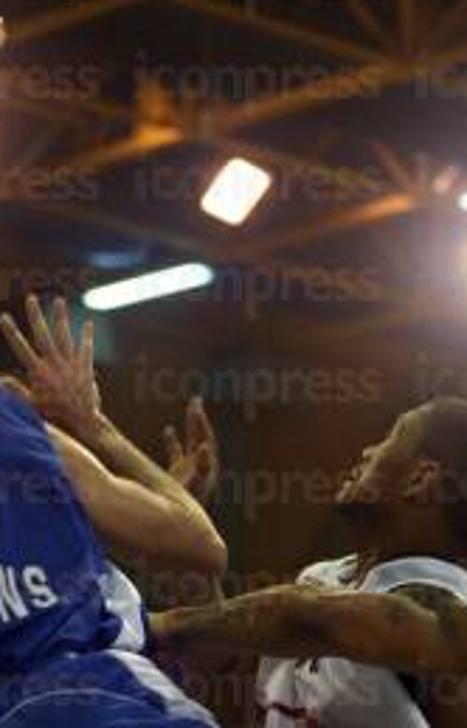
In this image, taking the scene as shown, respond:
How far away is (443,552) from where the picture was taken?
5.46 metres

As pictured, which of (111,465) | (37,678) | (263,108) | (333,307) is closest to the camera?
(37,678)

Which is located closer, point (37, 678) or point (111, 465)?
point (37, 678)

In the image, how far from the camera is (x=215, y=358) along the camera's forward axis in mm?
23602

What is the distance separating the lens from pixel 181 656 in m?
5.06

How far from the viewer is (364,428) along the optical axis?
23.2m

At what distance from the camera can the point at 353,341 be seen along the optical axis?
23.5 meters

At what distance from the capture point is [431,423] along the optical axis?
546 centimetres

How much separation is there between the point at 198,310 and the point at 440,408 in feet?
58.7

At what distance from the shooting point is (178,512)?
503cm

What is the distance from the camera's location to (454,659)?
197 inches

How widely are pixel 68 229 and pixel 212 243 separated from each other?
1.24m

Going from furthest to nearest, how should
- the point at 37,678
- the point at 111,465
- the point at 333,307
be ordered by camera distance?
the point at 333,307
the point at 111,465
the point at 37,678

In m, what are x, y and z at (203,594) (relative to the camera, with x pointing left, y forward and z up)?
(0.06, 5.42, -0.50)

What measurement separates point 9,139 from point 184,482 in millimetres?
14800

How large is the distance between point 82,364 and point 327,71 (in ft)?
43.4

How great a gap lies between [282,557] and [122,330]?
99.1 inches

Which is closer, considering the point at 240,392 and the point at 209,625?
the point at 209,625

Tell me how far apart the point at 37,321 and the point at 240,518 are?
58.6 feet

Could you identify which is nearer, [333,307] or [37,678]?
[37,678]

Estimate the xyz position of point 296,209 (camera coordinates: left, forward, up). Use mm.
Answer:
(-529, 20929, 1294)

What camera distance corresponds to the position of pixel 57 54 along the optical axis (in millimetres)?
18578

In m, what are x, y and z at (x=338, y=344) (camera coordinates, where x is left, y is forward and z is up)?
(-0.98, 23.45, 0.19)
